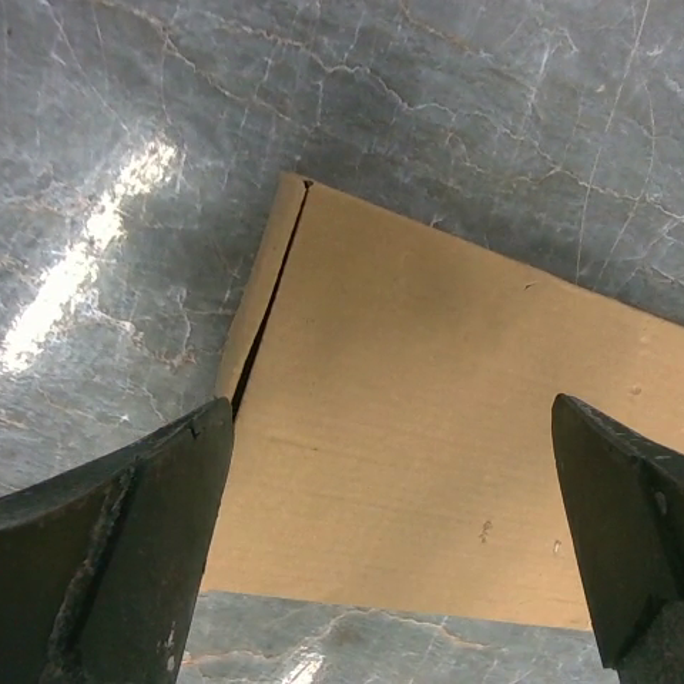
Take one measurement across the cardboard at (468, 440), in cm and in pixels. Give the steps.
True span ~ 12.6 cm
Edge pixels: (403, 609), (535, 269)
Span in pixels = sqrt((535 - 403)**2 + (609 - 269)**2) = 365 px
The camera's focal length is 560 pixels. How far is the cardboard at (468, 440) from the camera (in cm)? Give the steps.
Depth = focal length * true span / span in pixels = 560 * 12.6 / 365 = 19.3 cm
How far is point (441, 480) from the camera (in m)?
0.184
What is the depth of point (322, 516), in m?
0.176
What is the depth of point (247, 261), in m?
0.179
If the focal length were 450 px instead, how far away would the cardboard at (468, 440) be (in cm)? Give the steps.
Depth = focal length * true span / span in pixels = 450 * 12.6 / 365 = 15.5 cm
